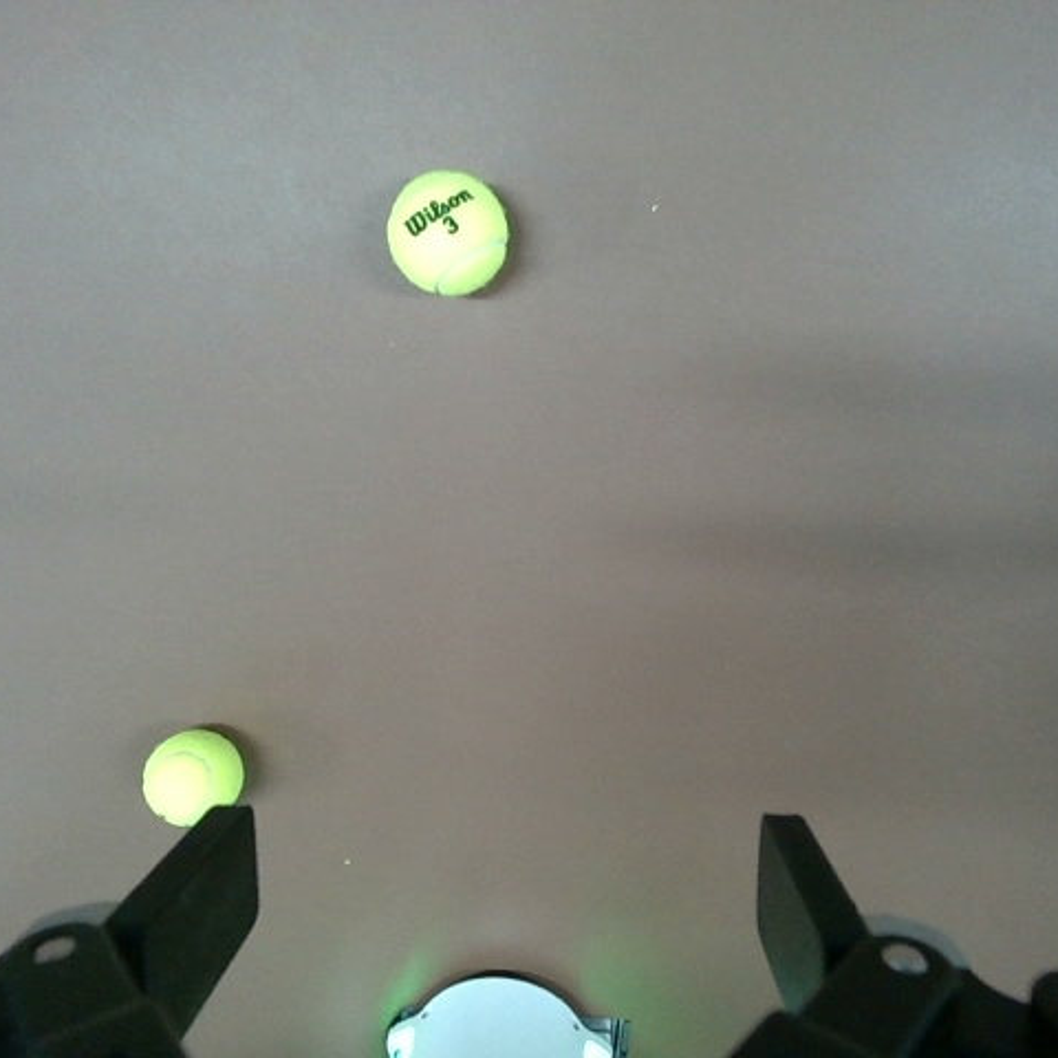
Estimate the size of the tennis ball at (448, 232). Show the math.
Actual size ≈ 6.6 cm
Endpoints: (448, 170), (448, 294)
Size in pixels = 294 - 170 = 124 px
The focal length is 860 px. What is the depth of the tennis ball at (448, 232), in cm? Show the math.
Distance from the camera = focal length × actual size / size in pixels = 860 × 6.6 / 124 = 45.8 cm
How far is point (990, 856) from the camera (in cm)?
64.9
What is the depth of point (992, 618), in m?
0.591
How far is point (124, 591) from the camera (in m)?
0.599
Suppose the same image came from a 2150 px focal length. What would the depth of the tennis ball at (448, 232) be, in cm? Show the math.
Distance from the camera = focal length × actual size / size in pixels = 2150 × 6.6 / 124 = 114.4 cm
